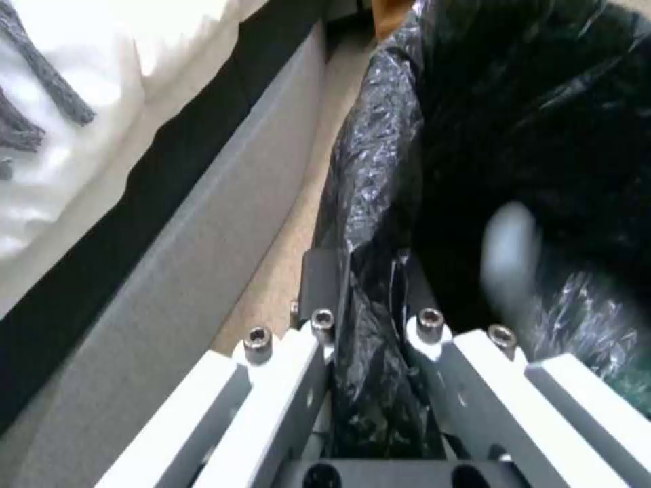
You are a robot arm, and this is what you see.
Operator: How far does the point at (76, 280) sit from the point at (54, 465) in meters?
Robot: Looks like 0.156 m.
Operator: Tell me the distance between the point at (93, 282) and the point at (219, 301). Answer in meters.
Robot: approx 0.207 m
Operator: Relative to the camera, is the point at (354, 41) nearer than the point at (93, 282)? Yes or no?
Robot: No
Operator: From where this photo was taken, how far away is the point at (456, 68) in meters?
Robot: The point at (456, 68) sits about 0.150 m away.
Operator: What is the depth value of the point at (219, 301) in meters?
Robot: The camera is 0.565 m from the point at (219, 301).
